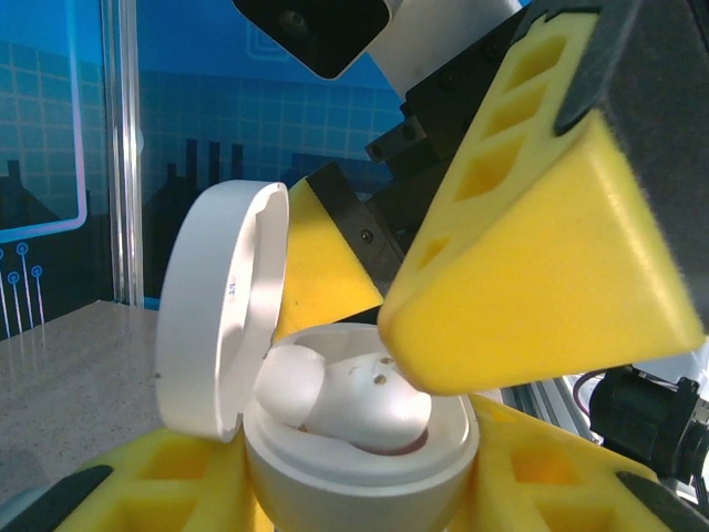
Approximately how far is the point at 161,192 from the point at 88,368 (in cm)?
35.1

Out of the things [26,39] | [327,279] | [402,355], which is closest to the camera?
[402,355]

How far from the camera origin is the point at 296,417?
0.243ft

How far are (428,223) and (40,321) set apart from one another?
31.12 inches

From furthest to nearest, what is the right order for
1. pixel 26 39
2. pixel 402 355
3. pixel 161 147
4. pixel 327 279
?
pixel 161 147 → pixel 26 39 → pixel 327 279 → pixel 402 355

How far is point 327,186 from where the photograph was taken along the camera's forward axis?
0.163 metres

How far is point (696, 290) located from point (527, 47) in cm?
4.6

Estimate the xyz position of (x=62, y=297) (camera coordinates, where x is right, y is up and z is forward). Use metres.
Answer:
(-0.480, -0.053, 0.702)

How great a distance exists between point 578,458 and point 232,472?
2.25 inches

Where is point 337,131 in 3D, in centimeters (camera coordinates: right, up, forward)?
(-2.8, 21.6, 69.5)

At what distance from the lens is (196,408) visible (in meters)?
0.064

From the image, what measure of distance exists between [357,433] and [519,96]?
59 millimetres

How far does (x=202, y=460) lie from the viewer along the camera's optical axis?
7.4cm

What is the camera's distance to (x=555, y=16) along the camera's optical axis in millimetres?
72

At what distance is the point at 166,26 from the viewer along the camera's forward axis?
712 mm

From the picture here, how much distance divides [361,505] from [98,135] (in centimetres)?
83.1

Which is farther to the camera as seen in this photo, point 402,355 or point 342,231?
point 342,231

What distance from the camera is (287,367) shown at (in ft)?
0.256

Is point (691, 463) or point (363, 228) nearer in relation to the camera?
point (363, 228)

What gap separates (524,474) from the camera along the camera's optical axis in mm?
75

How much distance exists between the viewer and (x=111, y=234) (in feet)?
2.572

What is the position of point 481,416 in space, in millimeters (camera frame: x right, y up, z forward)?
(25, -29, 83)
